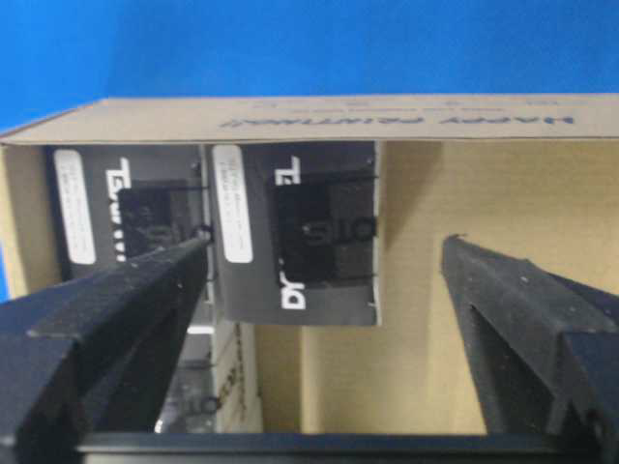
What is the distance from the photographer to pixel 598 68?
0.665 ft

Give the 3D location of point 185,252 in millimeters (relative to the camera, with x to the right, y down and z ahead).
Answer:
(-26, 3, 138)

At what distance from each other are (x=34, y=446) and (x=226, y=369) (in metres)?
0.134

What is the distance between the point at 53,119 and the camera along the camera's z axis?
193 mm

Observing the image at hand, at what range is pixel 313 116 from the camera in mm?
180

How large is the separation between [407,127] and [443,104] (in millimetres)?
36

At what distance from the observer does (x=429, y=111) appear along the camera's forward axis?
7.17 inches

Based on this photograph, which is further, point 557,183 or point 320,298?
point 557,183

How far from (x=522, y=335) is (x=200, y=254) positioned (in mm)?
75

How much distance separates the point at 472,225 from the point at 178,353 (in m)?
0.128

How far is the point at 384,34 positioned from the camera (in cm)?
20.9

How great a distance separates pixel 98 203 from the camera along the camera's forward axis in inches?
7.22

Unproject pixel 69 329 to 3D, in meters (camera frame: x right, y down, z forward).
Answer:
(-0.035, 0.013, 0.093)

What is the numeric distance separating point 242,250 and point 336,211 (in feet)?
0.099

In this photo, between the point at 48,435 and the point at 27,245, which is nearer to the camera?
the point at 48,435

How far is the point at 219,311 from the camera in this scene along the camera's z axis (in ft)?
0.650

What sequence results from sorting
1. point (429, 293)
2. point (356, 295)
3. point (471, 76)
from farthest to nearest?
point (429, 293) → point (471, 76) → point (356, 295)

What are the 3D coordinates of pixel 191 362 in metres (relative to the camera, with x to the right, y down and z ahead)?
(-0.036, 0.039, 0.200)

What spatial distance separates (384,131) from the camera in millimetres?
159

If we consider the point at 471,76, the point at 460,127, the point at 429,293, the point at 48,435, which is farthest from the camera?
the point at 429,293

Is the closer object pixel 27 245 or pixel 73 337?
pixel 73 337

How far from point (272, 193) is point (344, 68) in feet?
0.212

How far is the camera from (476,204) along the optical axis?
223 mm
